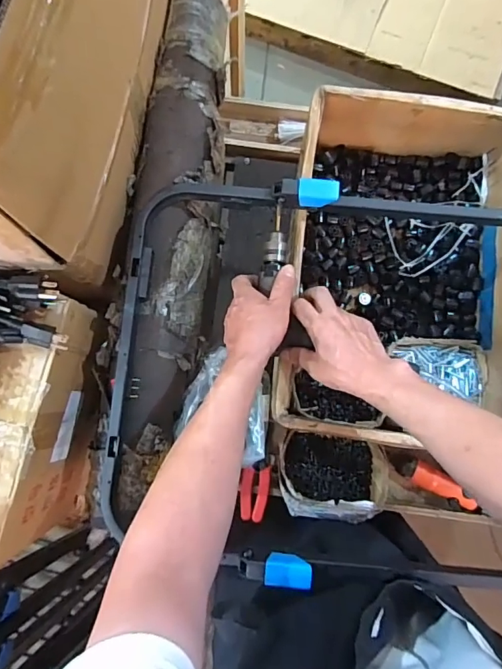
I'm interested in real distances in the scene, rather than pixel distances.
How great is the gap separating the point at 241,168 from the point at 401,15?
1.187 m

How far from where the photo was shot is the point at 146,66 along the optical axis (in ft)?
2.163

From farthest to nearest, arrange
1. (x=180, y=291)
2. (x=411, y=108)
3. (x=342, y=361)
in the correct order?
(x=411, y=108) > (x=180, y=291) > (x=342, y=361)

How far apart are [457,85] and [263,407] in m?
1.454

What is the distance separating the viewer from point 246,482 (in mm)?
805

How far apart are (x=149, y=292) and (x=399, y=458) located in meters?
0.528

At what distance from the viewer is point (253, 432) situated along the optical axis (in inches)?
27.65

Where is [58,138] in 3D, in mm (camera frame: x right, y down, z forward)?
(-187, -190, 439)

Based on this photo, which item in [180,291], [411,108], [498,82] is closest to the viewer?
[180,291]

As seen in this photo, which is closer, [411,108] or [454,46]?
[411,108]

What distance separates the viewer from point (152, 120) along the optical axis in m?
0.676

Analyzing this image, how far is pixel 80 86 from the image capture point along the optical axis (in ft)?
1.481

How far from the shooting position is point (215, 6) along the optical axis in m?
0.727

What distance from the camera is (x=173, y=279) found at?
647 millimetres

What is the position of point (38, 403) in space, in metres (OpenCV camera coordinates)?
(-0.261, 0.084, 0.567)

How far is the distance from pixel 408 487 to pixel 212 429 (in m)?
0.525

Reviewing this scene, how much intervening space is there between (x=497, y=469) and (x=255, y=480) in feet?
1.499

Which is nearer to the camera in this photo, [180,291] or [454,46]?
[180,291]

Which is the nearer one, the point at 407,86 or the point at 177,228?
the point at 177,228

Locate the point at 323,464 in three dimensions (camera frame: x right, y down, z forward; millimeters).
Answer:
(123, 222, 800)

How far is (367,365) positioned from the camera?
0.547 metres

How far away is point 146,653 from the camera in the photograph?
332 millimetres

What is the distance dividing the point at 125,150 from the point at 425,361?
0.573 m
